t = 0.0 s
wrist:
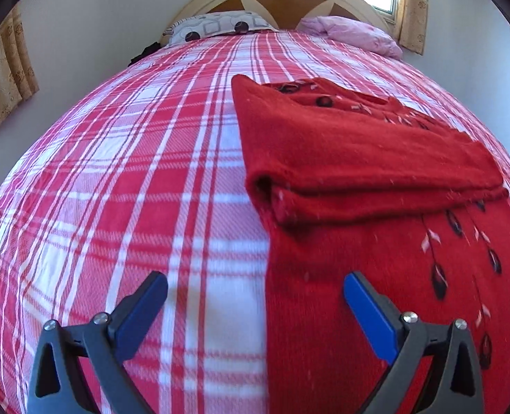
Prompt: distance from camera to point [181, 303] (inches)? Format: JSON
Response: {"result_in": 4.1}

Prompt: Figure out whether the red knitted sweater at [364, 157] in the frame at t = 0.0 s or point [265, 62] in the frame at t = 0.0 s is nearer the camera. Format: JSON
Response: {"result": "red knitted sweater at [364, 157] in the frame at t = 0.0 s"}

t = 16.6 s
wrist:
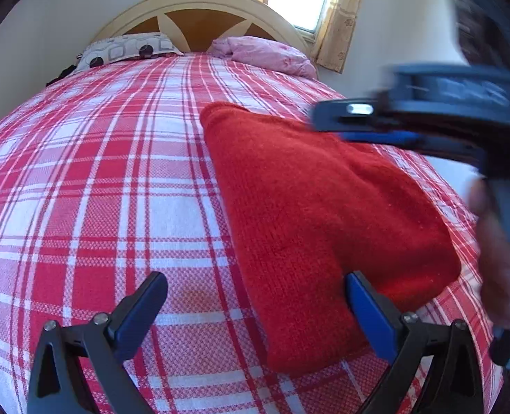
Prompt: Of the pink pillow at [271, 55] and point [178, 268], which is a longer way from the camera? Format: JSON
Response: {"result": "pink pillow at [271, 55]"}

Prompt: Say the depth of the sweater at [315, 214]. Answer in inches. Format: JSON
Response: {"result_in": 4.6}

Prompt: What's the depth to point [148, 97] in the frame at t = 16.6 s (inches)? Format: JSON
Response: {"result_in": 12.9}

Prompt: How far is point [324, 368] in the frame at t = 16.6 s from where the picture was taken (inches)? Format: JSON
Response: {"result_in": 3.8}

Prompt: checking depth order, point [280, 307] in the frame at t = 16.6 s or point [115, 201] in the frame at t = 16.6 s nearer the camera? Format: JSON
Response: {"result": "point [280, 307] in the frame at t = 16.6 s"}

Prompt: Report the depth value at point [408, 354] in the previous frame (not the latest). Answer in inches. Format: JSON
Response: {"result_in": 1.6}

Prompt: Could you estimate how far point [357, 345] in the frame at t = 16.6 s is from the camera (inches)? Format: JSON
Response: {"result_in": 3.5}

